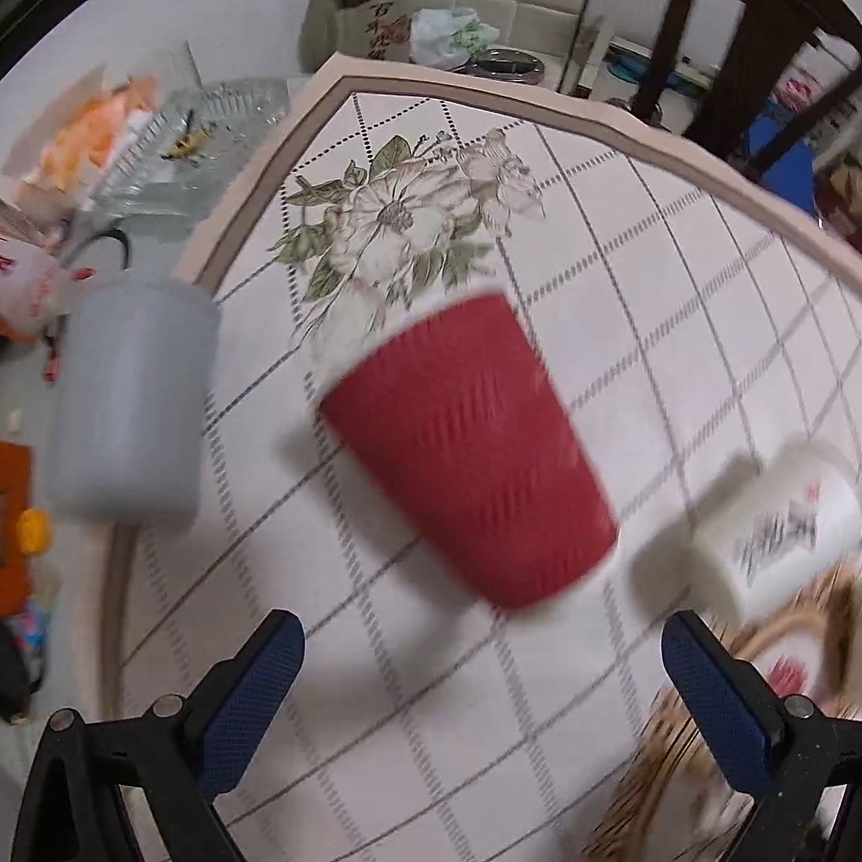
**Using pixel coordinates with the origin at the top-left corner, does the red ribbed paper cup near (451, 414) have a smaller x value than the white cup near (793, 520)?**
Yes

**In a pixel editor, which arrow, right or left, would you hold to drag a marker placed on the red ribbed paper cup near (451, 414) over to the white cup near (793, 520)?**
Right

